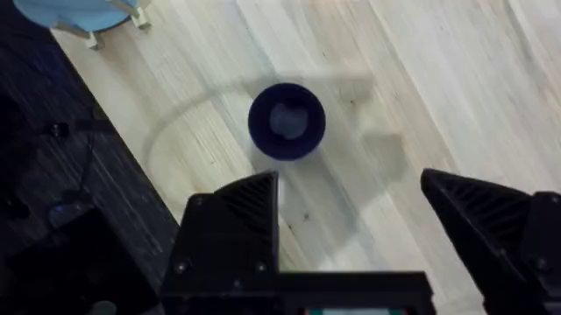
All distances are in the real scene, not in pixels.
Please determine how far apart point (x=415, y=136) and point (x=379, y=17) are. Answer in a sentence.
In the real scene, point (x=415, y=136) and point (x=379, y=17) are separated by 152 millimetres, point to point.
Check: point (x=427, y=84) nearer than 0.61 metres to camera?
yes
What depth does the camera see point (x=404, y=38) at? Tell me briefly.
The z-distance from the camera to point (x=404, y=38) is 388 millimetres.
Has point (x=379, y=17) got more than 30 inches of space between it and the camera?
no
